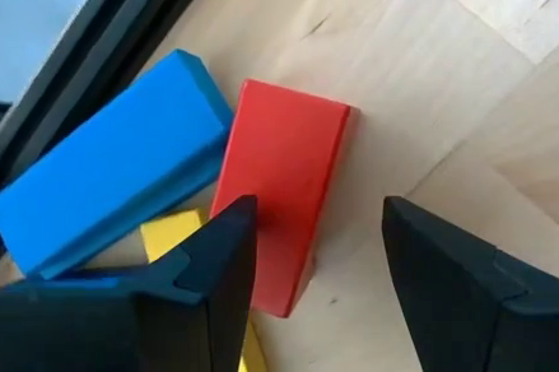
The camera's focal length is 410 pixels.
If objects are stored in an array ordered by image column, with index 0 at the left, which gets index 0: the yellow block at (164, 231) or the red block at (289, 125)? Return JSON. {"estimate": "the yellow block"}
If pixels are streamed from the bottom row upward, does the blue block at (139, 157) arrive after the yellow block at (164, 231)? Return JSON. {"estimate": "yes"}
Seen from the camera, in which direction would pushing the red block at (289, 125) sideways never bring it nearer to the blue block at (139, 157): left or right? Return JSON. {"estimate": "right"}
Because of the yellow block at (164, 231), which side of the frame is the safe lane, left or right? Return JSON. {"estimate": "right"}
